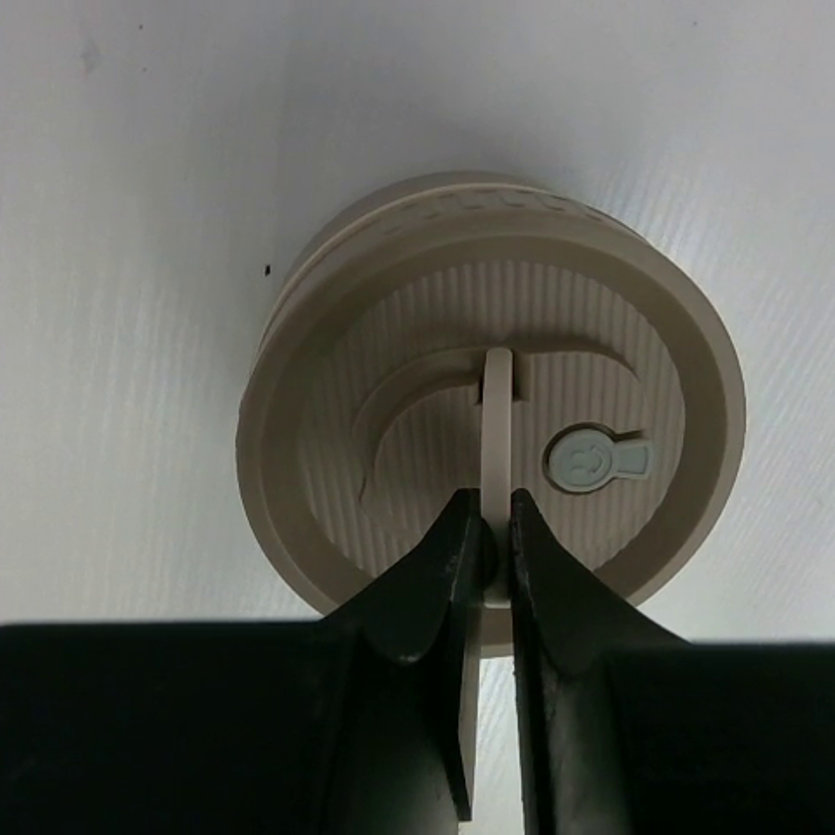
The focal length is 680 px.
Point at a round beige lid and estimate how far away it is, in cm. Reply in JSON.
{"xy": [447, 269], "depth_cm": 13.5}
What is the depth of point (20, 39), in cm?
15.7
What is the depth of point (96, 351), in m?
0.193
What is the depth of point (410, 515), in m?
0.158
